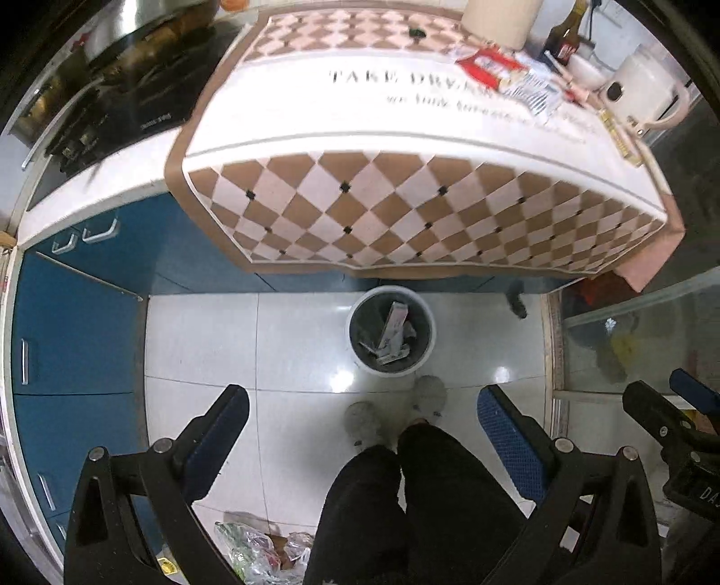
the checkered table at column 405, row 211 distance from viewpoint = 36cm
the white trash bin at column 390, row 332 z distance from camera = 82cm
camera-to-spot at column 140, row 360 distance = 91cm
the spot at column 231, row 259 distance from lens = 49cm
